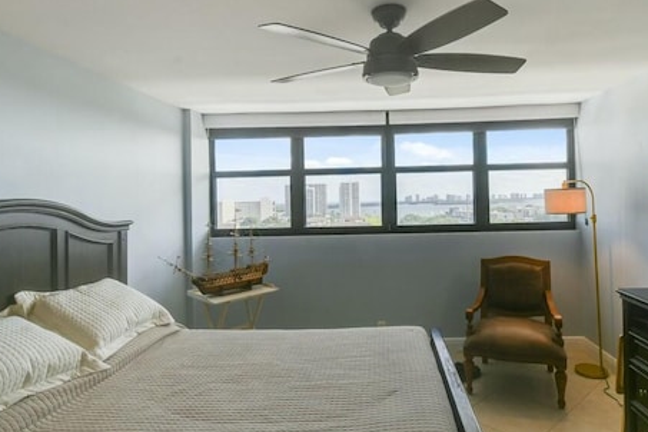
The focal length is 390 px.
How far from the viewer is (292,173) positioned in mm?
4125

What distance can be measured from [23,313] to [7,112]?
106 centimetres

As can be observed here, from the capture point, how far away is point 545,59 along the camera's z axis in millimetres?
2378

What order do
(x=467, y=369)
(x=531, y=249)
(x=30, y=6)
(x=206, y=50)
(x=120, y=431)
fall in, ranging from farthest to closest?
1. (x=531, y=249)
2. (x=467, y=369)
3. (x=206, y=50)
4. (x=30, y=6)
5. (x=120, y=431)

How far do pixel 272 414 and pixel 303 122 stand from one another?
3.01m

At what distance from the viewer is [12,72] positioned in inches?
89.5

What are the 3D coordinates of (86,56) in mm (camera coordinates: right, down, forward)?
(-1438, -985, 2549)

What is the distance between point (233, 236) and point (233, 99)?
136cm

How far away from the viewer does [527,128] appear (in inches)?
146

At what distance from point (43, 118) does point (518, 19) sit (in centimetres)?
271

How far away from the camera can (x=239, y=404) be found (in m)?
1.57

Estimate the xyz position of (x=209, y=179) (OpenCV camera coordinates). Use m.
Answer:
(-1.18, -0.39, 4.27)

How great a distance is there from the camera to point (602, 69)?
2.55 m

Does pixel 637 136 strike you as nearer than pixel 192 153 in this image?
Yes

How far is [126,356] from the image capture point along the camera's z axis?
2043mm

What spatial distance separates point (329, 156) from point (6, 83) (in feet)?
8.27

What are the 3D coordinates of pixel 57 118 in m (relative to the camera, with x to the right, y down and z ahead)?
(-1.59, -0.60, 2.55)

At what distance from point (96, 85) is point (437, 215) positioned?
3.06m

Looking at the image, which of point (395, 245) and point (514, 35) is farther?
point (395, 245)

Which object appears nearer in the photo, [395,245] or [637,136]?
[637,136]

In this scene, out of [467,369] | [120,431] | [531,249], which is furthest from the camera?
[531,249]

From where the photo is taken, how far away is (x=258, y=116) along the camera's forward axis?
158 inches

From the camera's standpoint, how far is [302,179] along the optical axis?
411 centimetres
